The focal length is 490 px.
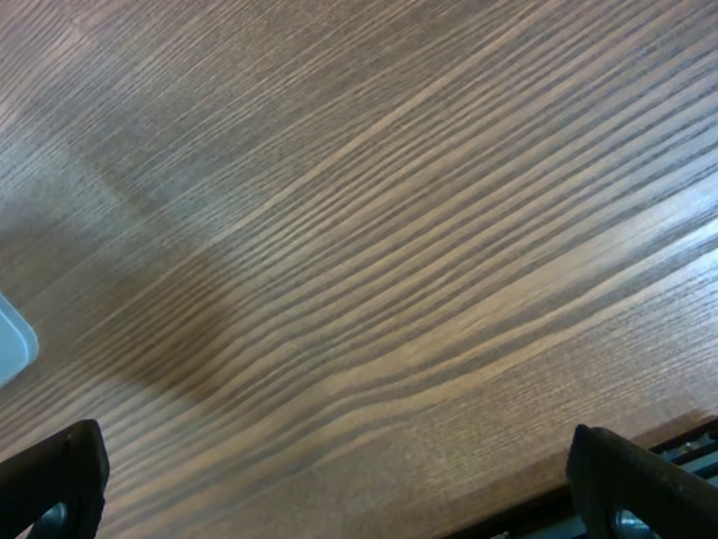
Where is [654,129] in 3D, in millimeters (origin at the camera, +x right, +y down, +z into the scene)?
(136, -64, 224)

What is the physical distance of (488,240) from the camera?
0.811 ft

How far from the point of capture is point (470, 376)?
0.269 m

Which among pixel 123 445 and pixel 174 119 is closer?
pixel 174 119

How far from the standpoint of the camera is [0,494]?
0.067m

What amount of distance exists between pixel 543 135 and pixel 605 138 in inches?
1.10

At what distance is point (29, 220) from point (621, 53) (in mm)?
325

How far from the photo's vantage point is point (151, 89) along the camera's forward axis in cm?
24.9

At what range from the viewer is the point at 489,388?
269 mm

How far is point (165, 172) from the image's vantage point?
0.260 meters

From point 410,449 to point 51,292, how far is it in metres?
0.237

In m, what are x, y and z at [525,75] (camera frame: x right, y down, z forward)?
(0.077, -0.090, 0.225)

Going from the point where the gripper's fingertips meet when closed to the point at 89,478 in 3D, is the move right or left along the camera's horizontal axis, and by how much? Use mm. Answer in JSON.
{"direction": "left", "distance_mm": 48}

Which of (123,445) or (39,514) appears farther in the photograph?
(123,445)

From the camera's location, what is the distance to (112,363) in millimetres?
299

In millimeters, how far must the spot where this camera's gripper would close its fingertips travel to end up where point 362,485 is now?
226

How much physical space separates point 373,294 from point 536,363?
3.73 inches

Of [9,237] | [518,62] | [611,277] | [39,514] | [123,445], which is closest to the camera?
[39,514]

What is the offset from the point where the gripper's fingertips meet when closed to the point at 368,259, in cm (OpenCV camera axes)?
(0.7, -4.0, 16.3)

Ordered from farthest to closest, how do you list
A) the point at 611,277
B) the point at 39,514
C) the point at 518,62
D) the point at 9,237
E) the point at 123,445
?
the point at 123,445
the point at 9,237
the point at 611,277
the point at 518,62
the point at 39,514

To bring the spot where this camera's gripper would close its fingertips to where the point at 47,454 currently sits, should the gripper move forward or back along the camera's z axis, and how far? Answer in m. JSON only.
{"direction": "back", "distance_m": 0.018}

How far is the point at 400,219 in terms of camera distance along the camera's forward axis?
250 mm

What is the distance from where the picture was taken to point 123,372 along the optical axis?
30.0 cm

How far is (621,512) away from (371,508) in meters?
0.247

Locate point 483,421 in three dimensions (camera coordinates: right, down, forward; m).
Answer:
(0.071, 0.086, 0.275)

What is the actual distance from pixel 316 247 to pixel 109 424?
0.187 m

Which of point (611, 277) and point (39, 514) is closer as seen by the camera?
point (39, 514)
